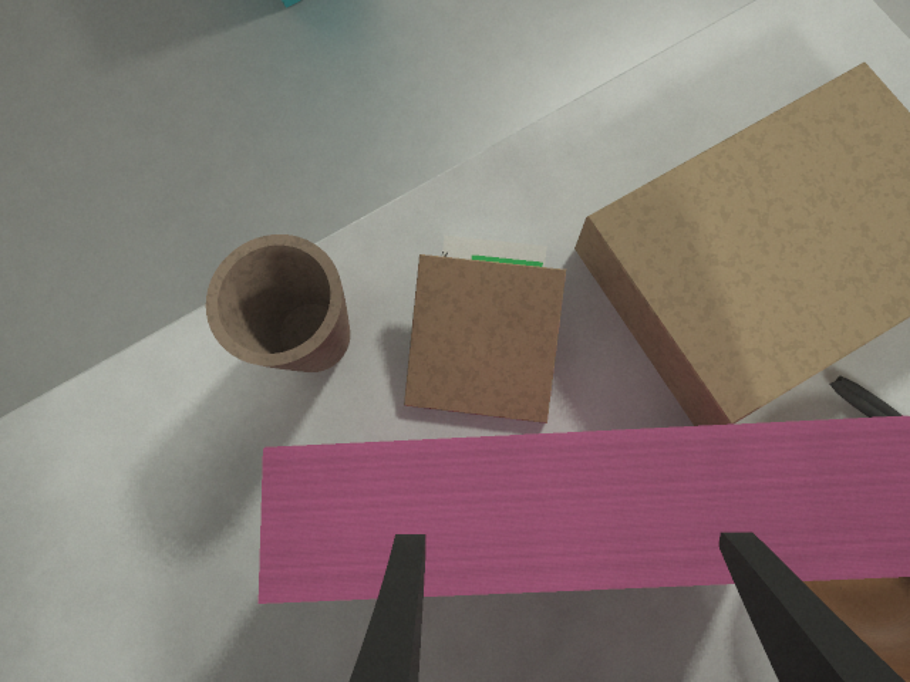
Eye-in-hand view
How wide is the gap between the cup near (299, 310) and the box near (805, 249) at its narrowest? approx. 12 cm
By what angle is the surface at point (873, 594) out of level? approx. 0°
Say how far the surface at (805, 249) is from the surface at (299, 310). approx. 24 cm
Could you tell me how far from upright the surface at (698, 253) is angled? approx. 90°
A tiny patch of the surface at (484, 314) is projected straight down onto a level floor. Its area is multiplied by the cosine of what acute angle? approx. 19°
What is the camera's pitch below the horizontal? approx. 76°
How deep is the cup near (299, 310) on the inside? approx. 6 cm
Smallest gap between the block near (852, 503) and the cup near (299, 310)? approx. 4 cm
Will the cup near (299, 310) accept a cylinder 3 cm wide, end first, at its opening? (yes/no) yes
